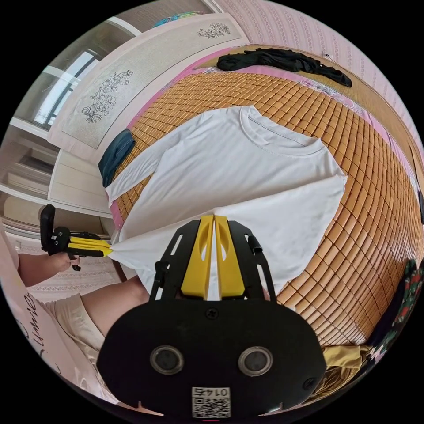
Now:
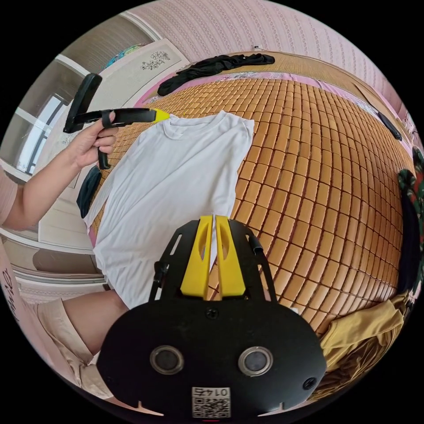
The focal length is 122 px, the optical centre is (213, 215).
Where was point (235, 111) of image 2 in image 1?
[328, 143]
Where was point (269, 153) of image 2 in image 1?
[347, 216]
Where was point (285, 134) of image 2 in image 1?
[363, 200]
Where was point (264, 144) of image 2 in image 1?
[347, 203]
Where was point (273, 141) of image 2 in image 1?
[353, 204]
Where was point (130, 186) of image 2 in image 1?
[184, 179]
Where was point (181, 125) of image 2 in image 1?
[265, 127]
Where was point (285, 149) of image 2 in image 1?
[358, 217]
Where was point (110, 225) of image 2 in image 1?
[148, 216]
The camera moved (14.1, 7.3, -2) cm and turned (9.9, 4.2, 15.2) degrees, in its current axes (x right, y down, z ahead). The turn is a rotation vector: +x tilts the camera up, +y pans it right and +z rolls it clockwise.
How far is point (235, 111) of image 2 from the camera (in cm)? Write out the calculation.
In image 1: (328, 143)
Lens distortion: too large to triangulate
Estimated depth ≈ 24.0 cm
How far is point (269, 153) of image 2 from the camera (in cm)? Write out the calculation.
In image 1: (347, 216)
Lens distortion: too large to triangulate
Estimated depth ≈ 19.0 cm
